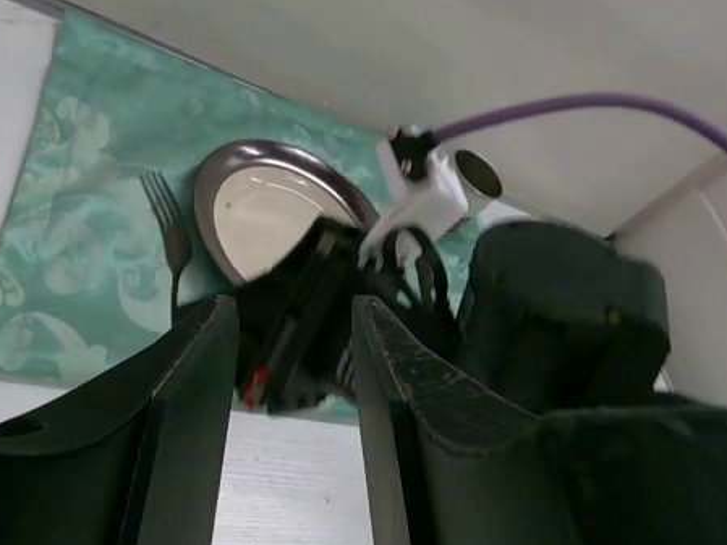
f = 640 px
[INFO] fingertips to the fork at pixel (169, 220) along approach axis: 11.0 in.
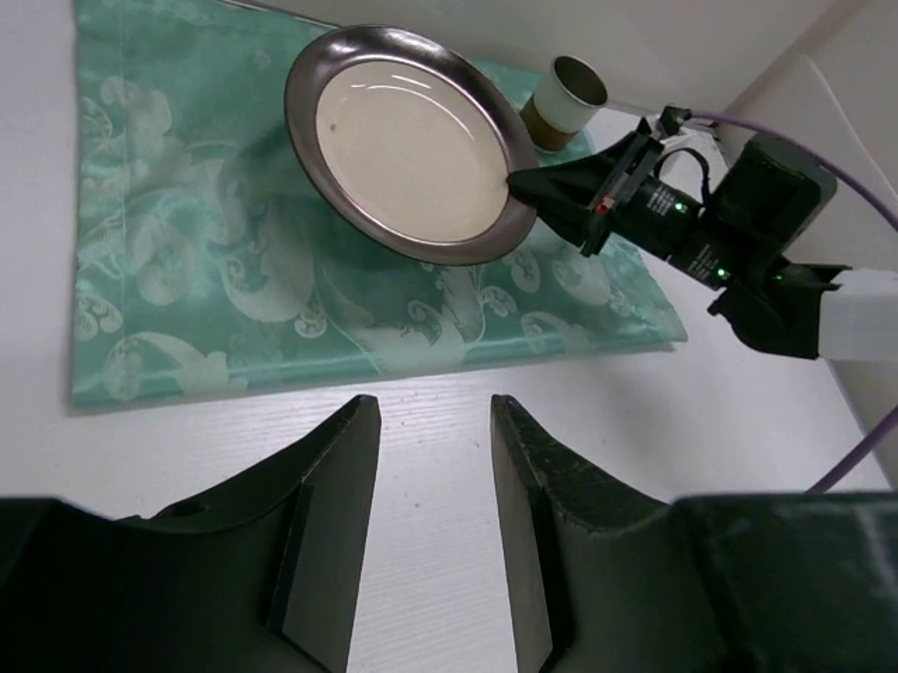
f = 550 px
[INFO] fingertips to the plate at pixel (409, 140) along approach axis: 13.4 in.
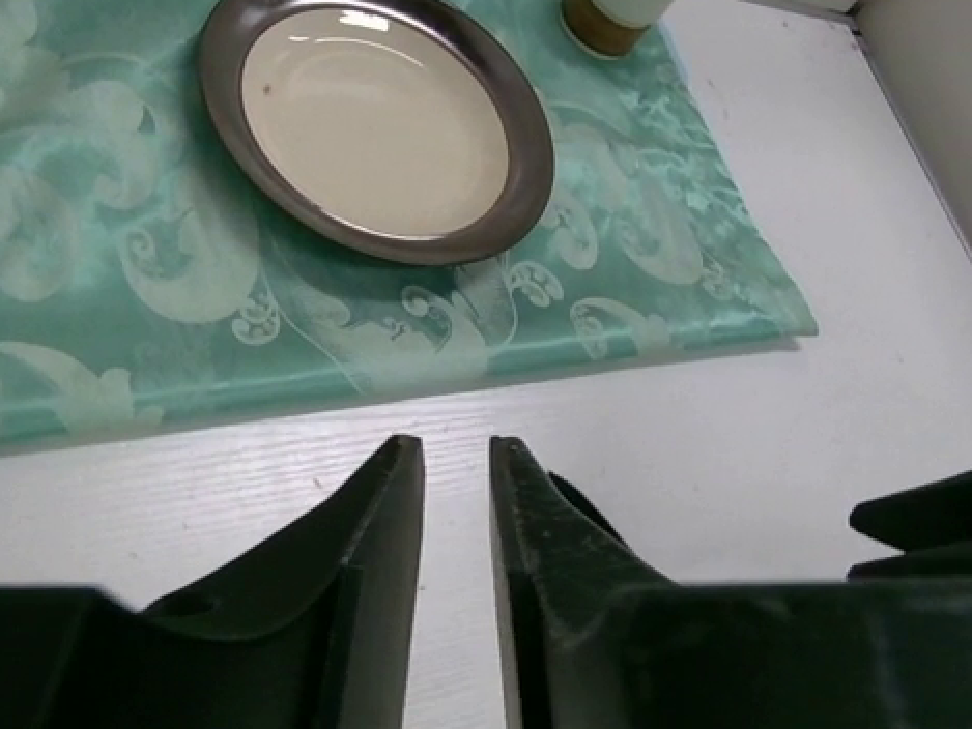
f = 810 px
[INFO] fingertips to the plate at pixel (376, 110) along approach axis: 14.1 in.
